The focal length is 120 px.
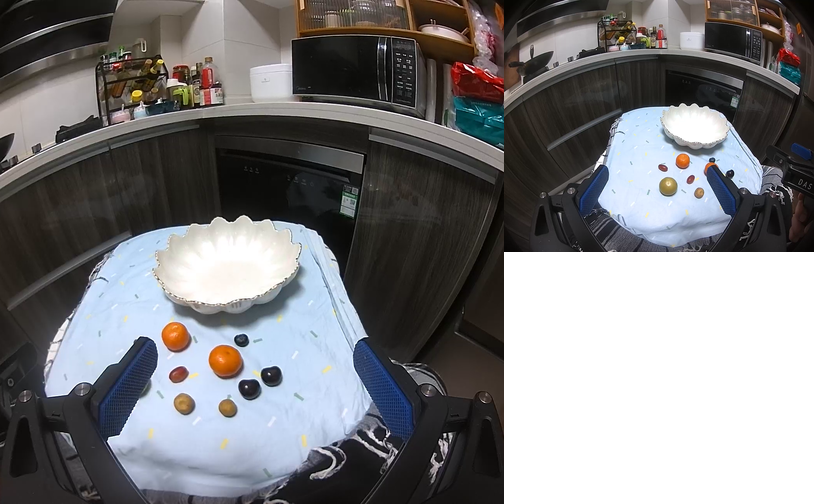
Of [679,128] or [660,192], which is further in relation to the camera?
[679,128]

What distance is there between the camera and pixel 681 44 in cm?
84.4

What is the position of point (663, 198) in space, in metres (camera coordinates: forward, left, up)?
(0.273, -0.015, -0.172)

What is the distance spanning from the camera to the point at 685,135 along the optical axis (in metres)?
0.469

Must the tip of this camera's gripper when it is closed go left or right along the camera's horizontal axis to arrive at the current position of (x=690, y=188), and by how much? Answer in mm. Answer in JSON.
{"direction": "right", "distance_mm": 91}

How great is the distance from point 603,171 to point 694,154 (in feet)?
1.155

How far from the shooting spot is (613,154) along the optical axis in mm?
394

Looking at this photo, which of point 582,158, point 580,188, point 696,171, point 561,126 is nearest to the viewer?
point 580,188

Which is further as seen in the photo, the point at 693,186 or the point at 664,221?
the point at 693,186

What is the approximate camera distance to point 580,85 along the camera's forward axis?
51.6cm

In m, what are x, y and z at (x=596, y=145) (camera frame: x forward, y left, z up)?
(0.758, 0.429, -0.093)

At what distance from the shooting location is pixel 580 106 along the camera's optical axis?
57.1 centimetres

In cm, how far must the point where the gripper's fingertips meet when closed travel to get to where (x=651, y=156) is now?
26.7

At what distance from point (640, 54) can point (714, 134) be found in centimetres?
65.8

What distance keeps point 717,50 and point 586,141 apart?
1124 millimetres

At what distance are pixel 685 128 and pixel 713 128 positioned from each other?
0.129m

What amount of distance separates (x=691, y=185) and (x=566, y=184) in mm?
917

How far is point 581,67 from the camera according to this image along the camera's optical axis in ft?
1.525

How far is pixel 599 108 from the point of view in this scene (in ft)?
2.192

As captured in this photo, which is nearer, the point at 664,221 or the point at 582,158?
the point at 664,221

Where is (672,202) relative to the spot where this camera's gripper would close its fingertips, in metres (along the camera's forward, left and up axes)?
(0.133, -0.039, -0.144)

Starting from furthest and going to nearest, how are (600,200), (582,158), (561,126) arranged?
(582,158) > (561,126) > (600,200)

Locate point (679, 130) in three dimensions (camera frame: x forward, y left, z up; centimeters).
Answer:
(50.1, -9.2, 0.8)

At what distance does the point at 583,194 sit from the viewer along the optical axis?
6.2cm

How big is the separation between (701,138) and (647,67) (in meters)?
0.643

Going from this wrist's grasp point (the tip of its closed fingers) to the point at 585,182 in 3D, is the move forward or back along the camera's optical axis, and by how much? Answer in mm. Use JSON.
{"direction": "back", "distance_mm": 56}

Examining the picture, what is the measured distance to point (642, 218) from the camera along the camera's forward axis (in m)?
0.230
